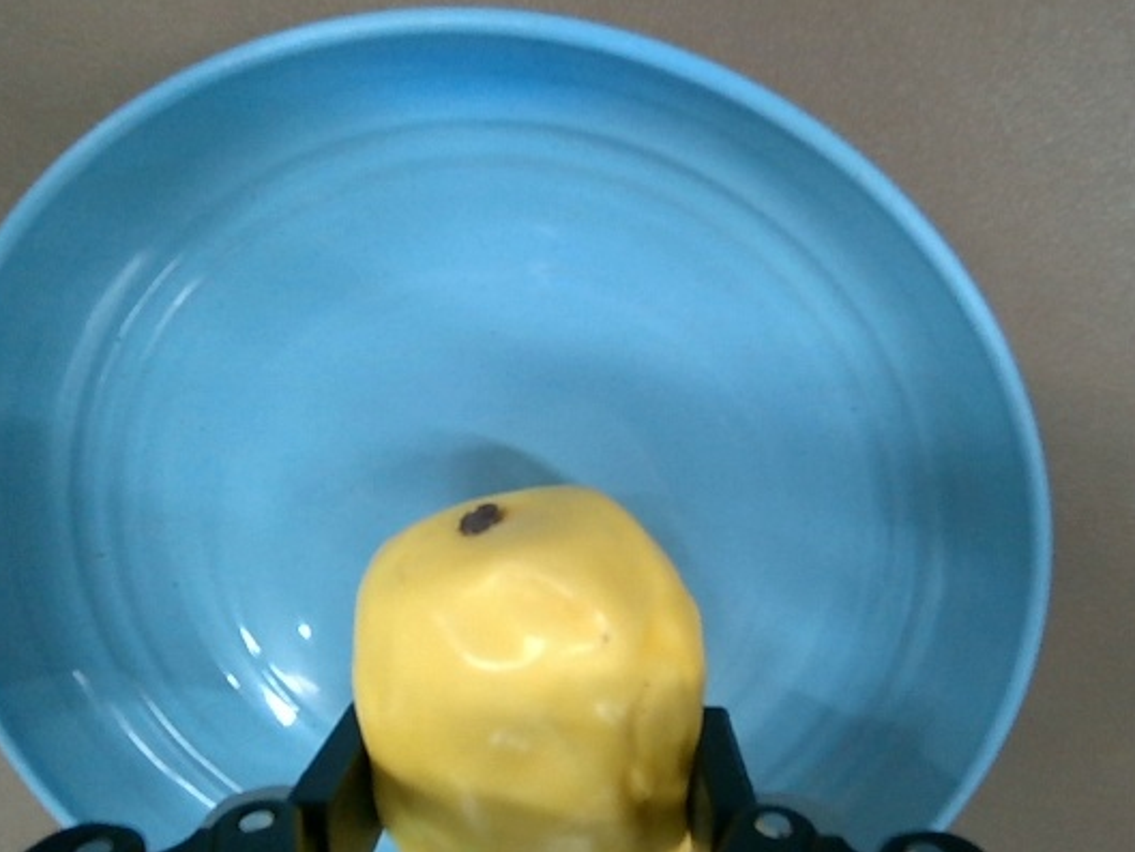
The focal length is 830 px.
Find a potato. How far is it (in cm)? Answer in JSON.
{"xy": [531, 724], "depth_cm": 12.2}
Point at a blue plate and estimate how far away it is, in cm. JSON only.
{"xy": [552, 250], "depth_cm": 14.1}
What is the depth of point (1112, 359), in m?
0.152
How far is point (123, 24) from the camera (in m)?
0.135
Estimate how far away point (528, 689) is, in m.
0.121
